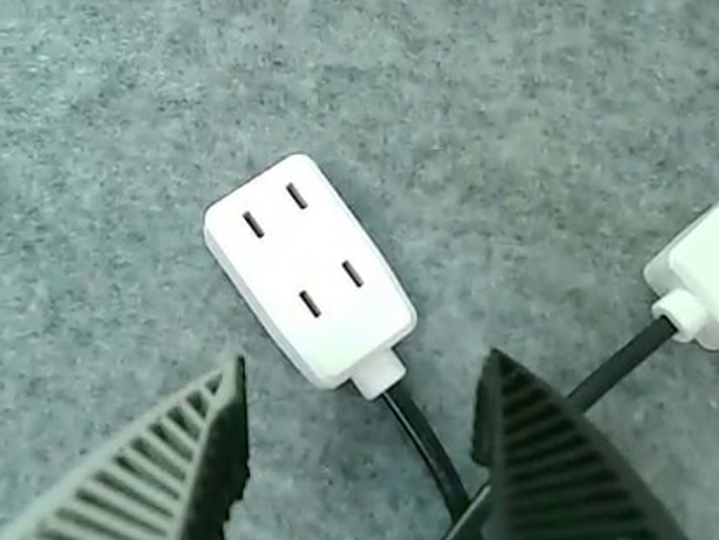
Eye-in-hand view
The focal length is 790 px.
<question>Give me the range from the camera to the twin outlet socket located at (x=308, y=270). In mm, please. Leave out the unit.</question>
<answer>146</answer>
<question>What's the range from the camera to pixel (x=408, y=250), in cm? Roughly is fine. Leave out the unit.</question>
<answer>17</answer>
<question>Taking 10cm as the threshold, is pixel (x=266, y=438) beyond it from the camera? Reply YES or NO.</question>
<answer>YES</answer>
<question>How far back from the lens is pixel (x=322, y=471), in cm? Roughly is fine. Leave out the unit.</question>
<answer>15</answer>
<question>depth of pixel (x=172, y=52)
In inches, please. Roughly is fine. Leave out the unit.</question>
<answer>7</answer>
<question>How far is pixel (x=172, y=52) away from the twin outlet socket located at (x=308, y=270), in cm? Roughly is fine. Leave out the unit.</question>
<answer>6</answer>
